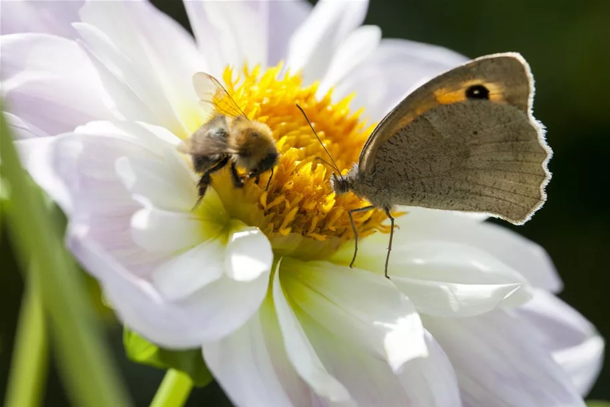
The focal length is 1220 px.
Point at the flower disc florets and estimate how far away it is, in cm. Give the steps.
Location: (298, 165)
Endpoints: (274, 68), (320, 257)
Size in pixels = sqrt((320 - 274)**2 + (257 - 68)**2) = 195 px
Real size ~ 2.4 cm
Depth = focal length * real size / size in pixels = 1220 * 2.4 / 195 = 15.0 cm
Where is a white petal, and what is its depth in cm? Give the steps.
Location: (481, 240)
Endpoints: (399, 208), (560, 279)
Size in pixels = sqrt((560 - 399)**2 + (279 - 208)**2) = 176 px
Real size ~ 2.4 cm
Depth = focal length * real size / size in pixels = 1220 * 2.4 / 176 = 16.6 cm
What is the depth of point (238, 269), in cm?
12.7
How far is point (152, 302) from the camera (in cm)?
11.6
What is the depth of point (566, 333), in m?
0.163
